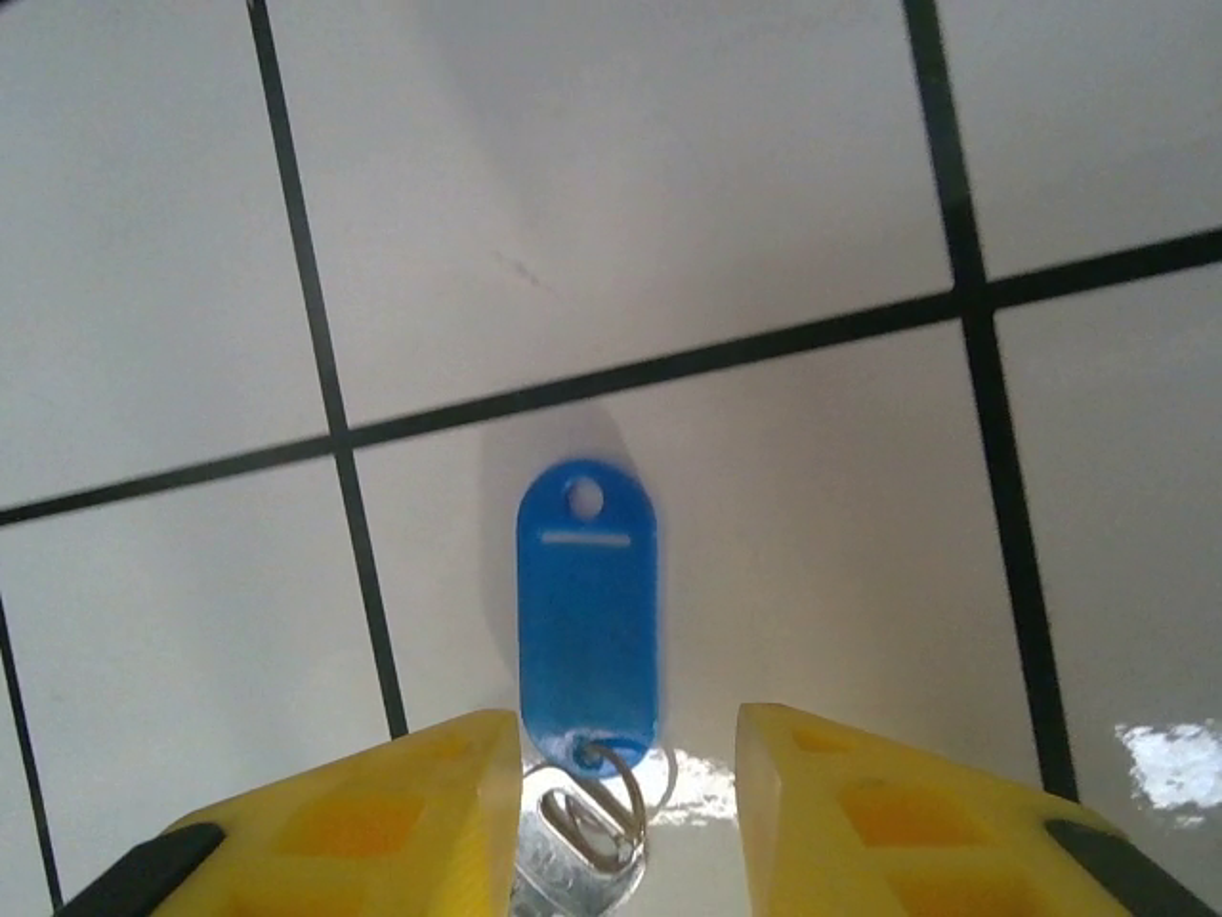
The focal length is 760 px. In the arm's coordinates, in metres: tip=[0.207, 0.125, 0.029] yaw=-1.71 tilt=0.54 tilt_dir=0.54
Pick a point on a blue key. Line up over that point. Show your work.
Blue key: pixel (589, 608)
Where the gripper would land: (671, 694)
Gap right in the picture ~ -0.012 m
Gap up in the picture ~ 0.012 m
Picture right, in the arm's axes = (cos(yaw), sin(yaw)) = (cos(-1.71), sin(-1.71)) = (-0.139, -0.990)
Picture up, in the arm's axes = (-sin(yaw), cos(yaw)) = (0.990, -0.139)
Move = gap right * picture right + gap up * picture up = -0.012 * (-0.139, -0.990) + 0.012 * (0.990, -0.139) = (0.014, 0.010) m
Goal = tip + move = (0.207, 0.125) + (0.014, 0.010) = (0.221, 0.135) m
Length of the move = sqrt(0.014**2 + 0.010**2) = 0.017 m
Lined up to begin with (within 0.02 m)? 0.017 < 0.02, so yes
